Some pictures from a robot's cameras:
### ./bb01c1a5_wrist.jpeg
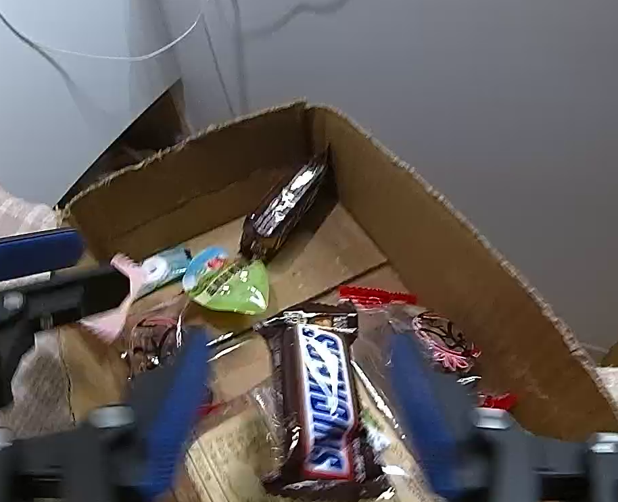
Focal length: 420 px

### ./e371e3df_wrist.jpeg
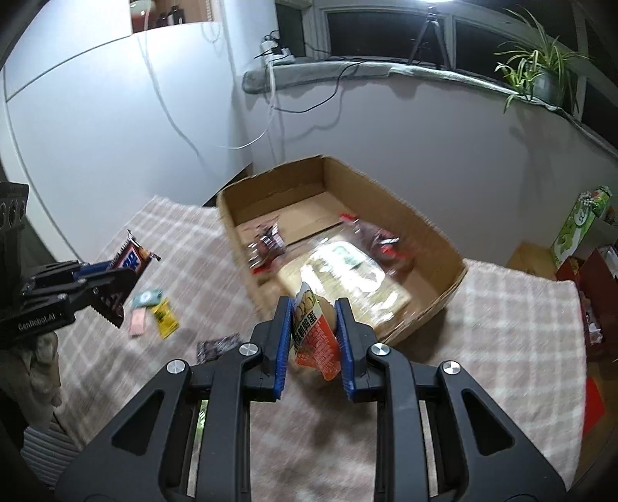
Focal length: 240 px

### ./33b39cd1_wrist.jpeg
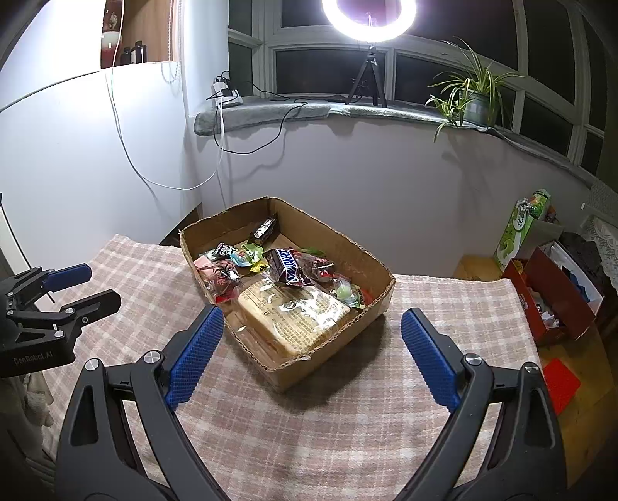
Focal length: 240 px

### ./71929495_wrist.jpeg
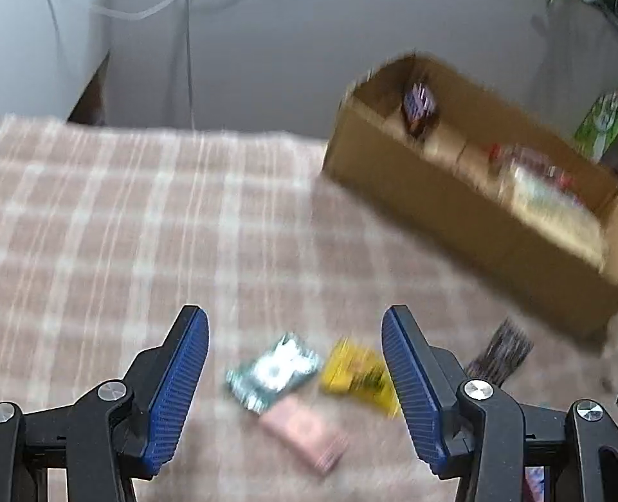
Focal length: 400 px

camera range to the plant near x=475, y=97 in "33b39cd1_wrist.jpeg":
0.43 m
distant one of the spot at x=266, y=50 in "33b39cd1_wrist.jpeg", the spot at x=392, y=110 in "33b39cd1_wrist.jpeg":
the spot at x=266, y=50 in "33b39cd1_wrist.jpeg"
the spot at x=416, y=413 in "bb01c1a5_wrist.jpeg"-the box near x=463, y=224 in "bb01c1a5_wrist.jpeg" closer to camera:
the spot at x=416, y=413 in "bb01c1a5_wrist.jpeg"
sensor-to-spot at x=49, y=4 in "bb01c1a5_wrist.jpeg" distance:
0.38 m
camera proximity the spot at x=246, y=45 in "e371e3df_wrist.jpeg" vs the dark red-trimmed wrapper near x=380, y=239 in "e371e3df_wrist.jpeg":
the dark red-trimmed wrapper near x=380, y=239 in "e371e3df_wrist.jpeg"
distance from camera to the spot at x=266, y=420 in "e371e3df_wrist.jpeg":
0.16 m
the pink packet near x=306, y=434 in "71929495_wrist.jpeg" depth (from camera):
0.18 m
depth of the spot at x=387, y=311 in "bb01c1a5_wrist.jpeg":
0.18 m
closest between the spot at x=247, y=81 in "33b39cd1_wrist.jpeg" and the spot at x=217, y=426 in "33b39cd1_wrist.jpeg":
the spot at x=217, y=426 in "33b39cd1_wrist.jpeg"
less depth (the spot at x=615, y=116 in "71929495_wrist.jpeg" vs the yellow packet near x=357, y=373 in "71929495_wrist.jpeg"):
the yellow packet near x=357, y=373 in "71929495_wrist.jpeg"
